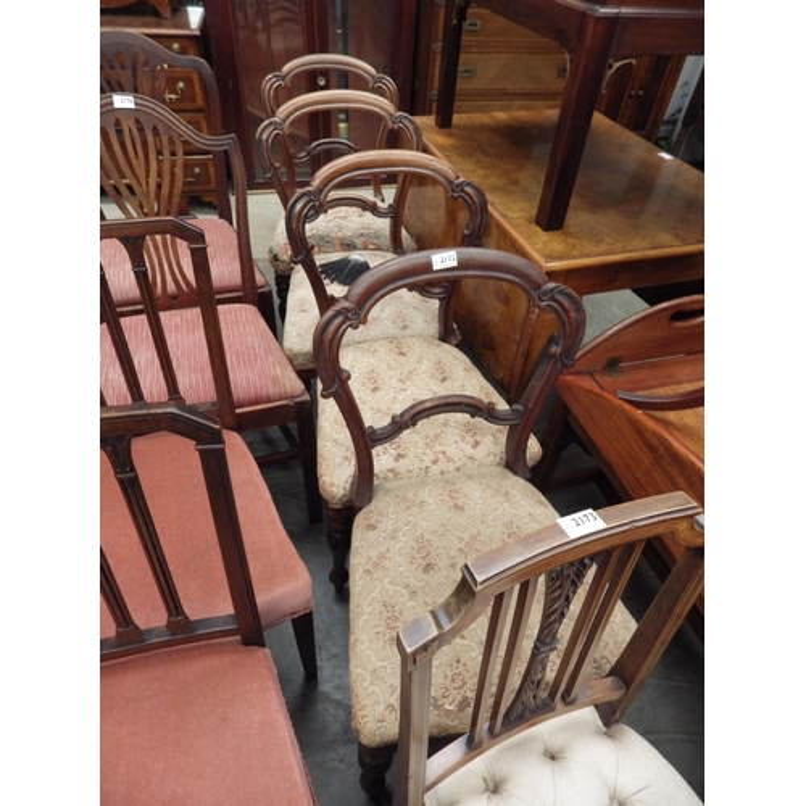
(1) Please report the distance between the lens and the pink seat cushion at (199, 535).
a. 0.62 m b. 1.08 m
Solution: b
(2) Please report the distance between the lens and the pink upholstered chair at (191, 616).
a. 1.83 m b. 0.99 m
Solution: b
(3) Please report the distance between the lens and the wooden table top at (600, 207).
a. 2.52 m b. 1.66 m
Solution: b
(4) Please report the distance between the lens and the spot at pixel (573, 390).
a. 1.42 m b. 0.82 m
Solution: a
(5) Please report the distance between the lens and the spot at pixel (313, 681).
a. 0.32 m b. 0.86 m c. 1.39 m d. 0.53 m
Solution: c
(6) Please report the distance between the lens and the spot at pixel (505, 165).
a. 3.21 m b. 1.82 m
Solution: b
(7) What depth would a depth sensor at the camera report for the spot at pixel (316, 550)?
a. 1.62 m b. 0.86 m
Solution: a
